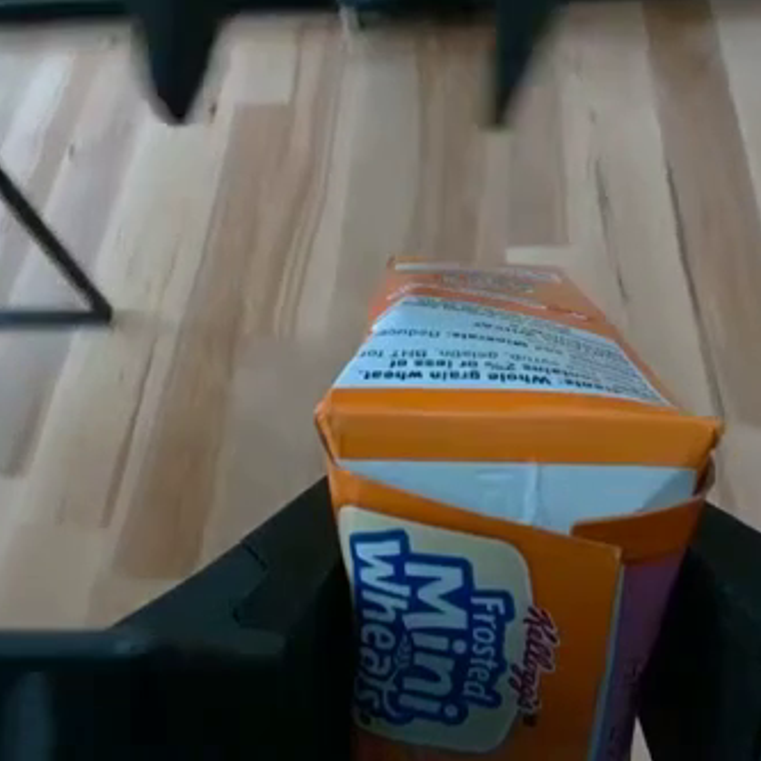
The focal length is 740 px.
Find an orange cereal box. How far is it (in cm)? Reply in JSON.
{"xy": [517, 453], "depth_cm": 6.8}
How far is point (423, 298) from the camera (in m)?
0.10
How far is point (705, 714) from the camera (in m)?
0.07
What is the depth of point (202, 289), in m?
0.39
